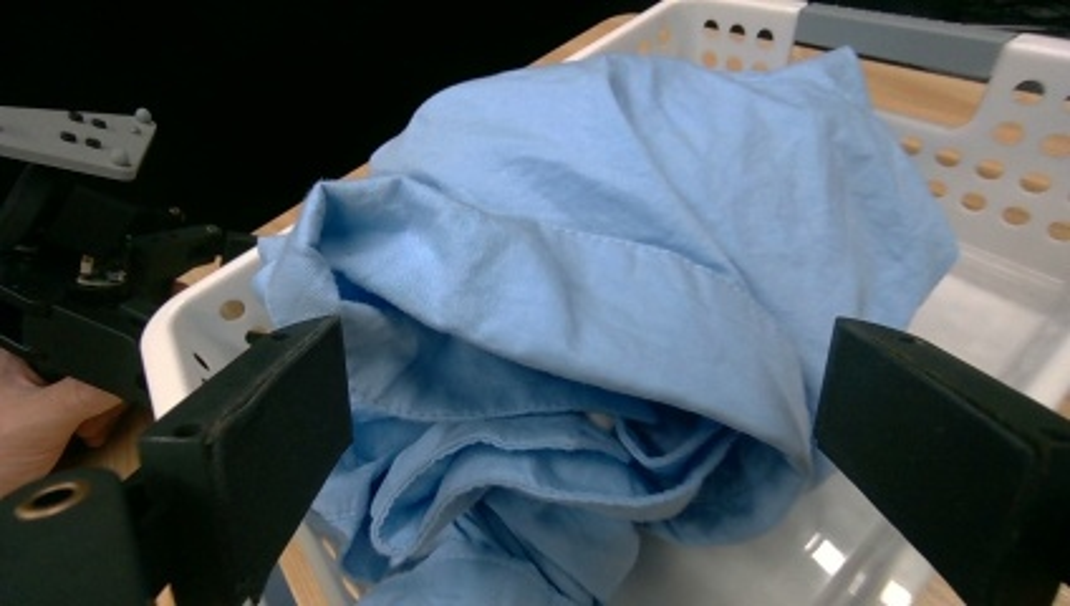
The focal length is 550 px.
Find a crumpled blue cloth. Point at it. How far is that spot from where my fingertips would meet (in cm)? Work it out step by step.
Where the fingertips would meet: pixel (577, 334), depth ≈ 11.2 cm
Crumpled blue cloth: pixel (606, 304), depth ≈ 10.4 cm
Forward = object depth - fingertip depth = 10.4 - 11.2 = -0.8 cm
Right of the fingertips ≈ 0.5 cm
Down from the fingertips ≈ -0.6 cm
Straight-line distance = sqrt(forward^2 + right^2 + down^2) = sqrt((-0.8)^2 + 0.5^2 + (-0.6)^2) = 1.1 cm
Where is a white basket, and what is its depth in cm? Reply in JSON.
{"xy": [1008, 140], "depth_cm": 20.2}
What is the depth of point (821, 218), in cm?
14.3
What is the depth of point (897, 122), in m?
0.229
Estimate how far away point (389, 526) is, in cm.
12.2
